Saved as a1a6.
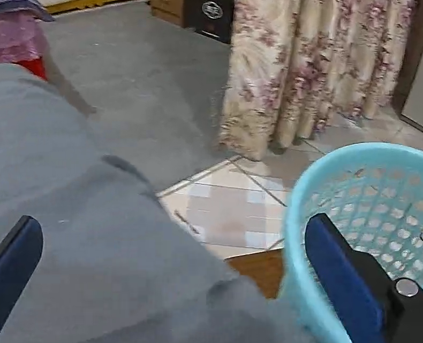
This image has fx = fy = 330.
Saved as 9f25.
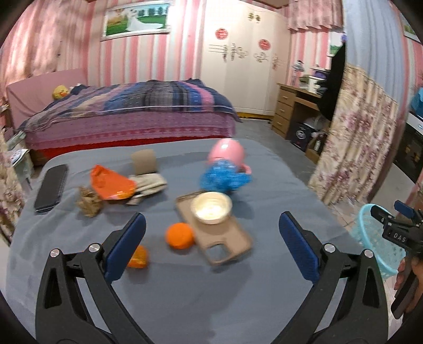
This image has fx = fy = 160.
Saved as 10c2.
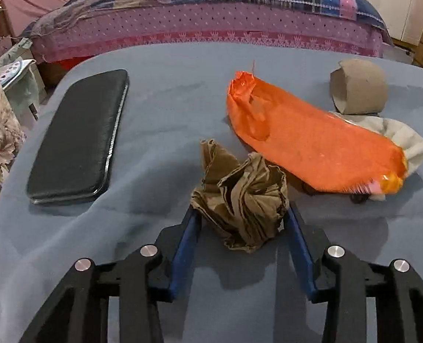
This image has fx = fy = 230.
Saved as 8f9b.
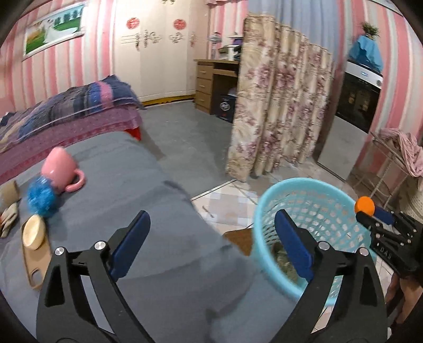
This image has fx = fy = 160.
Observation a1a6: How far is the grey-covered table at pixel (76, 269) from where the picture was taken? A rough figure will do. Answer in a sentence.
The distance from the camera to the grey-covered table at pixel (76, 269) is 196 millimeters.
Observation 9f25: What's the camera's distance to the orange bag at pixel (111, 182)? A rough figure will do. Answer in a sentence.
The camera depth at the orange bag at pixel (111, 182) is 284 millimeters.
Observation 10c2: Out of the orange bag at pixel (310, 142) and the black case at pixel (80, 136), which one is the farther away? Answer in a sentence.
Comparing how far the orange bag at pixel (310, 142) and the black case at pixel (80, 136) are from the camera, the farther is the black case.
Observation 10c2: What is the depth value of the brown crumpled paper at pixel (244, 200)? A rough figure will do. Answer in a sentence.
In camera coordinates, the brown crumpled paper at pixel (244, 200) has a depth of 103 millimeters.
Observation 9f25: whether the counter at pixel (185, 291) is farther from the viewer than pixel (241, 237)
No.
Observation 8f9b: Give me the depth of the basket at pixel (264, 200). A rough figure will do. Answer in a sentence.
The z-distance from the camera to the basket at pixel (264, 200) is 242 millimeters.
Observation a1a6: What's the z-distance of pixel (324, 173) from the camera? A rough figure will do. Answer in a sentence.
By my estimate, pixel (324, 173) is 287 millimeters from the camera.
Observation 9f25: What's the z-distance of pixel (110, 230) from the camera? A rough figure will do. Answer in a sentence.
The camera sees pixel (110, 230) at a depth of 217 millimeters.
